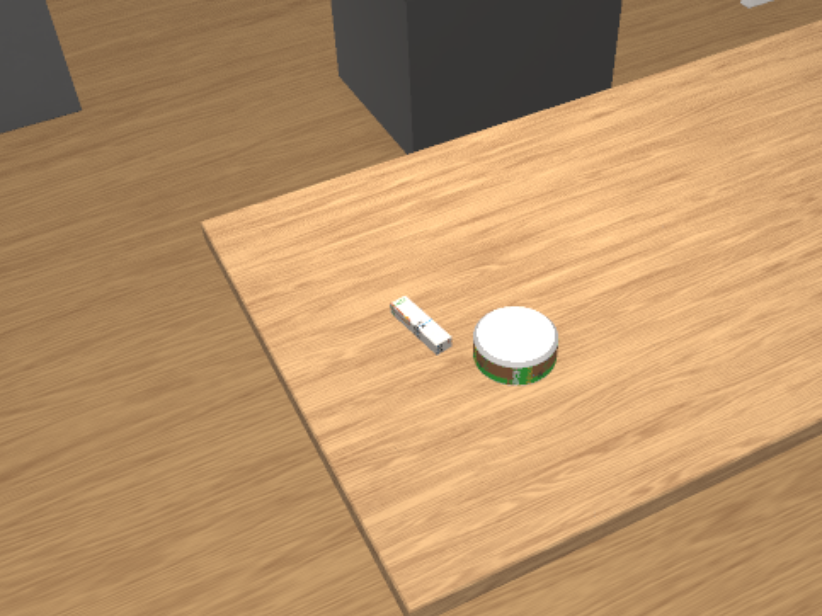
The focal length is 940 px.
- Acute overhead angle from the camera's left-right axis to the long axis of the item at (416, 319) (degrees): 53°
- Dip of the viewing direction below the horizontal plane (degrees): 44°
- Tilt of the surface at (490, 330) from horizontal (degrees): 0°
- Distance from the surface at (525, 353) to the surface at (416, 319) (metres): 0.130 metres
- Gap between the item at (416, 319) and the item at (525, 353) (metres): 0.023 metres
